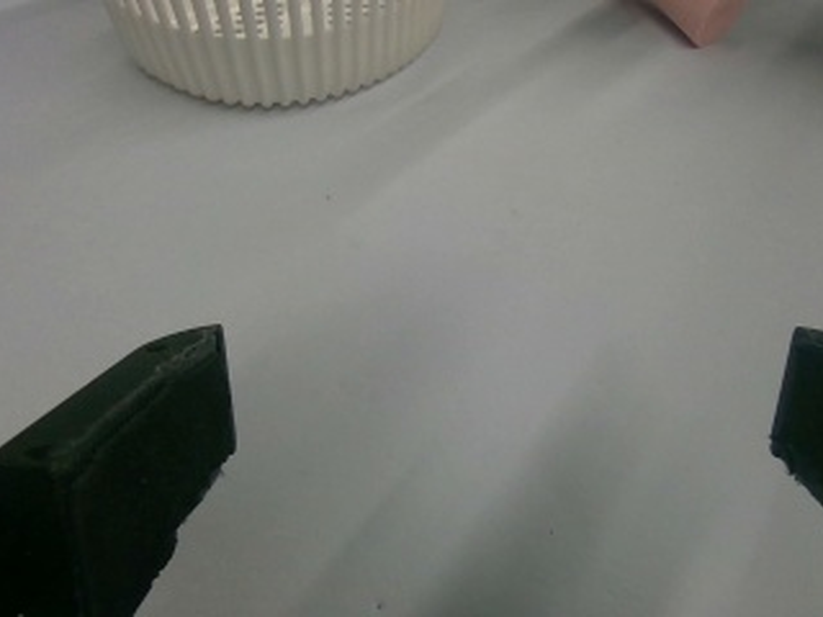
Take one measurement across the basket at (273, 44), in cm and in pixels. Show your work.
Actual size ≈ 12.0 cm
Opposite edges: (127, 53), (420, 53)
Size in pixels = 420 - 127 = 293 px
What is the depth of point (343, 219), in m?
0.197
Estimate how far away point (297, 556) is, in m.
0.132
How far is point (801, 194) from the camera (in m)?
0.233
